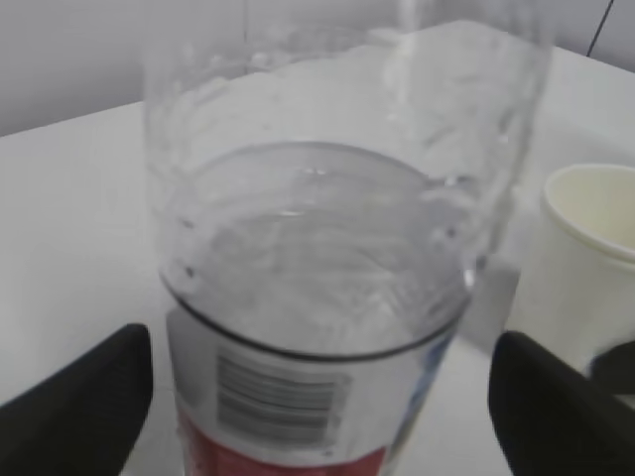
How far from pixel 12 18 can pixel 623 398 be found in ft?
1.365

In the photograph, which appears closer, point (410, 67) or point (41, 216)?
point (41, 216)

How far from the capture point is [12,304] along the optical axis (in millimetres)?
224

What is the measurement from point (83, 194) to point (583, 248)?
0.266 meters

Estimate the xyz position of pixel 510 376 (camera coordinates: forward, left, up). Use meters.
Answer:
(0.110, -0.043, -0.035)

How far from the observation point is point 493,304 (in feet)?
0.848

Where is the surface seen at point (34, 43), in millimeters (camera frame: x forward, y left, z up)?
(347, 200, 126)

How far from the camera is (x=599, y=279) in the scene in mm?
177

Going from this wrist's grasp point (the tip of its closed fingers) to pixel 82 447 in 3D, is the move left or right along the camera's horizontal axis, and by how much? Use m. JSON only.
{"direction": "left", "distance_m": 0.044}

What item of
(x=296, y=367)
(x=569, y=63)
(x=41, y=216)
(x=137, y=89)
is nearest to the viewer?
(x=296, y=367)

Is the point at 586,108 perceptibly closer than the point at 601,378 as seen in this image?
No

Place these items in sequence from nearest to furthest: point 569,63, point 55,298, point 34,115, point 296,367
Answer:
point 296,367
point 55,298
point 34,115
point 569,63

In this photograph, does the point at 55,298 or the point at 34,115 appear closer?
the point at 55,298

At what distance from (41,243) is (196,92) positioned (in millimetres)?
221

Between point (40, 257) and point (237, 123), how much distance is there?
7.50 inches

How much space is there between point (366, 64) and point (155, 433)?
0.446 metres

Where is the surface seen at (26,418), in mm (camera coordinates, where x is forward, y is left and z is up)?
(77, 46, -31)

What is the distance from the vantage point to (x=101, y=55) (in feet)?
1.273

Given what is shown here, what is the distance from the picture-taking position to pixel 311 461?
0.308 ft

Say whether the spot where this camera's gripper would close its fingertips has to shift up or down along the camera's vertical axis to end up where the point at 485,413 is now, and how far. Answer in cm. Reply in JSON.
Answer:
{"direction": "down", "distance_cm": 4.8}

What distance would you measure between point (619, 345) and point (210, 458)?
168mm

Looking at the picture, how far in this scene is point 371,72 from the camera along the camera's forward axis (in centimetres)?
51.8

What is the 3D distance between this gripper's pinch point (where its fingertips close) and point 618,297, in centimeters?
12.1

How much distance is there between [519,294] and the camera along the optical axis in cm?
21.7

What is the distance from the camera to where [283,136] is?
0.385 meters

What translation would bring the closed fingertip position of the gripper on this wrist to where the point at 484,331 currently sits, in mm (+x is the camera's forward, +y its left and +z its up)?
(122, -80, -23)

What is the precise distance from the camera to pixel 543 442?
0.317 feet
